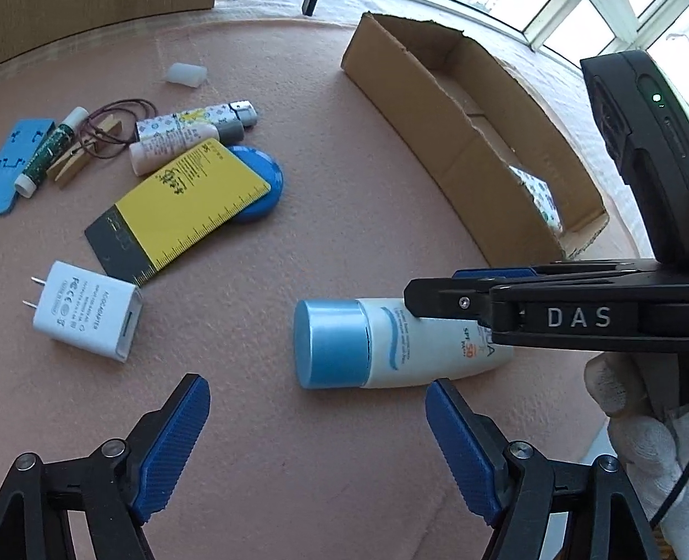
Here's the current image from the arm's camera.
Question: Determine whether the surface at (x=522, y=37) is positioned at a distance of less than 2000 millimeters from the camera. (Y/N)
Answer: Y

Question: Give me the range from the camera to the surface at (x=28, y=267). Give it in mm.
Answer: 126 millimeters

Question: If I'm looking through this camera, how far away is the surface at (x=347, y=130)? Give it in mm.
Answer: 246 millimeters

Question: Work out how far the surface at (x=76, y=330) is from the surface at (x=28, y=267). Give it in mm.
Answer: 67 millimeters

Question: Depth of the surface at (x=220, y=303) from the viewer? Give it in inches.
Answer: 6.4 inches

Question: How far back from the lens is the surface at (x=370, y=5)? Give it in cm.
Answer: 40.2 centimeters

